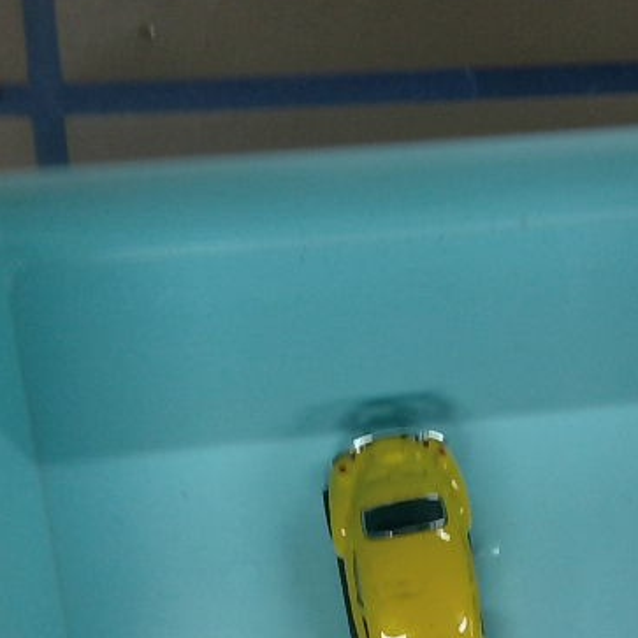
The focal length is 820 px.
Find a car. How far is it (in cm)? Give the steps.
Location: (396, 496)
Edge pixels: (346, 600), (476, 578)
Size in pixels = sqrt((476 - 346)^2 + (600 - 578)^2) = 132 px
Real size: about 4.0 cm
Distance from the camera = focal length * real size / size in pixels = 820 * 4.0 / 132 = 24.8 cm
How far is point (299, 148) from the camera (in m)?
0.26
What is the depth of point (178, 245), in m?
0.25
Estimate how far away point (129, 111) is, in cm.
25.4
